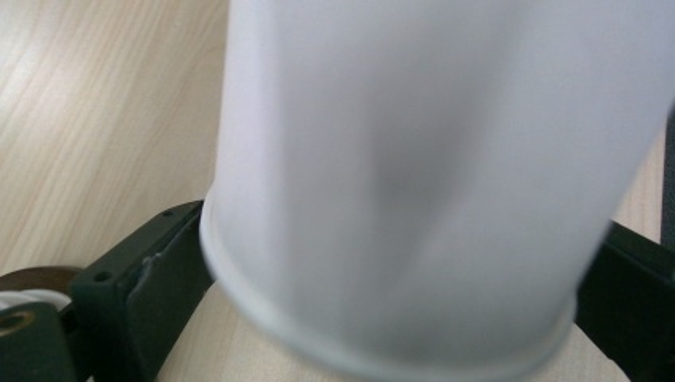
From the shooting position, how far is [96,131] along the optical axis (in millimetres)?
197

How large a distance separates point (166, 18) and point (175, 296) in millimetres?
205

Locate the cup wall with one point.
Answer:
(422, 183)

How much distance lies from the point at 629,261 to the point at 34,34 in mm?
306

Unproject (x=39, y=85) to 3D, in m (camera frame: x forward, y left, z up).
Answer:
(0.206, 0.179, 0.064)

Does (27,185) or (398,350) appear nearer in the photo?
(398,350)

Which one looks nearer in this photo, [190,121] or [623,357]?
[623,357]

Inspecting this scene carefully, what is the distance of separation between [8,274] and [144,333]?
167 mm

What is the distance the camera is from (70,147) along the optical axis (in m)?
0.195

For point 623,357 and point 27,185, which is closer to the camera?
point 623,357

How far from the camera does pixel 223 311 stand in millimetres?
172

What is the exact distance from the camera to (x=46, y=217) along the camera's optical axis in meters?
0.187

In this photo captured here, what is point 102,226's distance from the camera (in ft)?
0.605

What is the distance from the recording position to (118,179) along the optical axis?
0.190 meters

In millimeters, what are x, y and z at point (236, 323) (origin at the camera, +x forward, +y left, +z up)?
(171, 50, -66)

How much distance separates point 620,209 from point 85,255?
276 millimetres

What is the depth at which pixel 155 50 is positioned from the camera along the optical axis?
20.7cm

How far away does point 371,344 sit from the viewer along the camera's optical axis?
0.204ft
